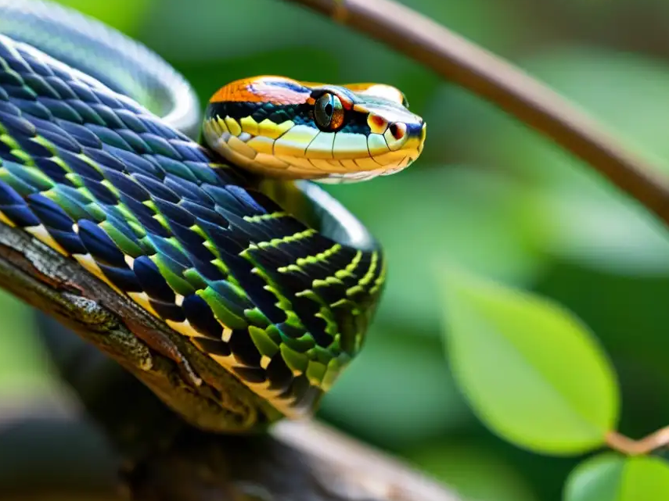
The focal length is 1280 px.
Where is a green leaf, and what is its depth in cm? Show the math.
Pixel: (529, 366)
Edges: (439, 275), (602, 441)
Span in pixels = √((602 − 439)² + (441 − 275)²) = 233 px
True span ≈ 2.9 cm
Depth = focal length × true span / span in pixels = 1280 × 2.9 / 233 = 15.9 cm
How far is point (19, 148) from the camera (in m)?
0.141
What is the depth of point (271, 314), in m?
0.147
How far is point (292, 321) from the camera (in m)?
0.148
